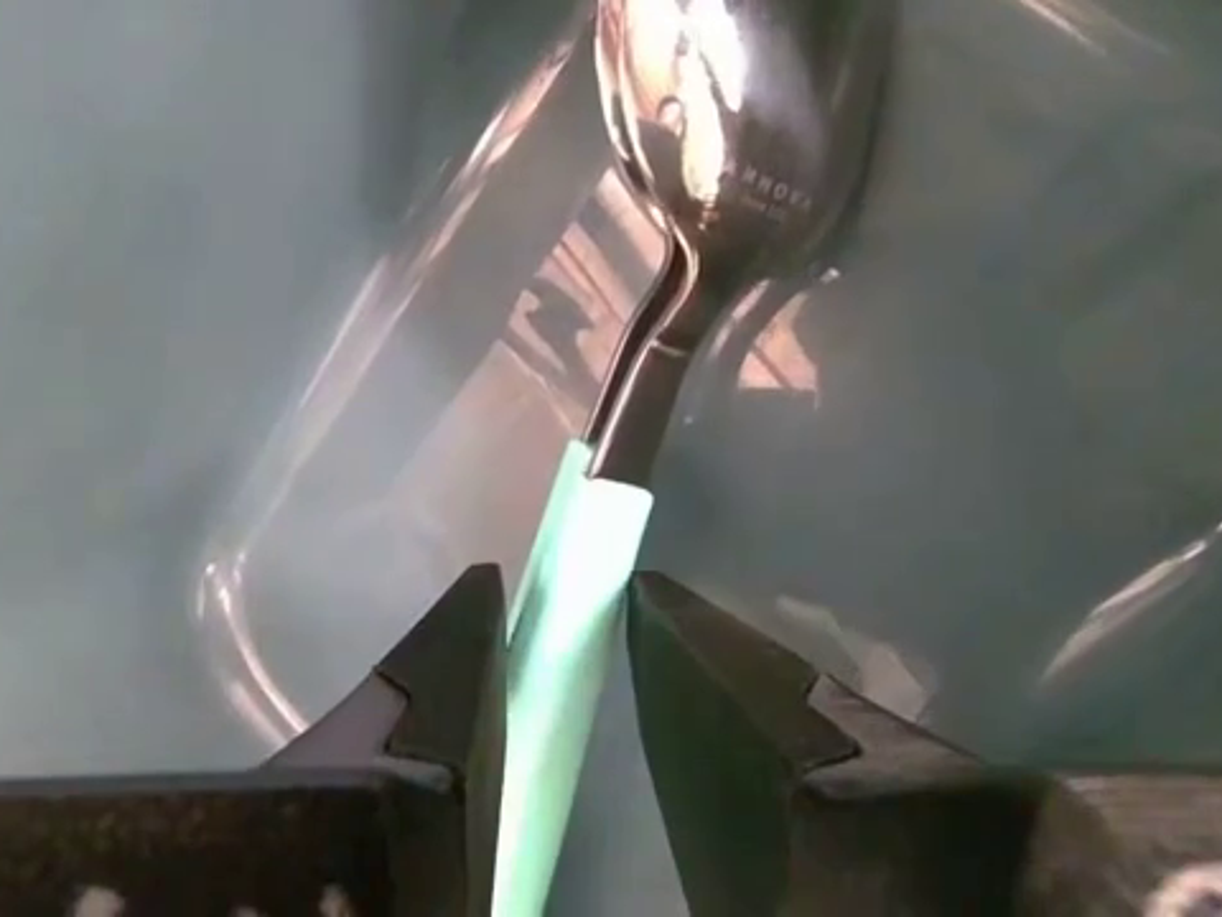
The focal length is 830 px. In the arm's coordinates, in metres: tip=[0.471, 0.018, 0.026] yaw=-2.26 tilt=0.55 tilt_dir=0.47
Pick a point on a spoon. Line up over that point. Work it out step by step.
Spoon: at (696, 233)
Going straight down, the gripper lands at: (586, 597)
Gap right in the image ≈ 0.012 m
Gap up in the image ≈ 0.046 m
Image right, in the arm's axes = (cos(yaw), sin(yaw)) = (cos(-2.26), sin(-2.26)) = (-0.636, -0.772)
Image up, in the arm's axes = (-sin(yaw), cos(yaw)) = (0.772, -0.636)
Move = gap right · image right + gap up · image up = 0.012 · (-0.636, -0.772) + 0.046 · (0.772, -0.636) = (0.028, -0.039) m
New position = tip + move = (0.471, 0.018) + (0.028, -0.039) = (0.499, -0.021) m
Distance to move = √(0.028² + (-0.039)²) = 0.048 m
Lined up before the move (within 0.02 m)? 0.048 ≥ 0.02, so no
